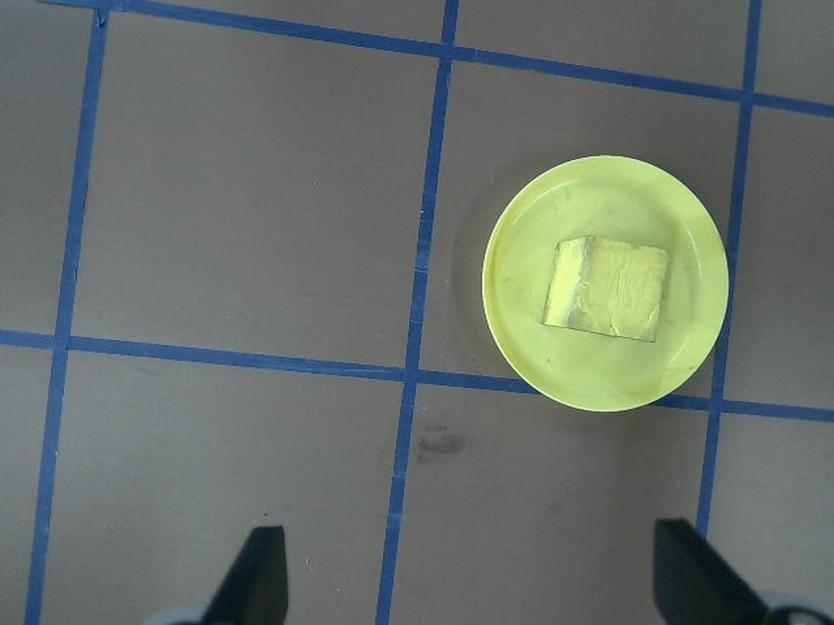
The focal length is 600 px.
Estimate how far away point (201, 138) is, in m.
0.422
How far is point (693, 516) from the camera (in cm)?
46.2
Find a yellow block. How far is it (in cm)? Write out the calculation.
Pixel: (605, 289)
Edge pixels: (551, 277), (661, 297)
Size in pixels = sqrt((661 - 551)**2 + (297 - 277)**2) = 112 px
Real size ~ 7.6 cm
Depth = focal length * real size / size in pixels = 600 * 7.6 / 112 = 40.7 cm
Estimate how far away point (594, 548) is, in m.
0.455
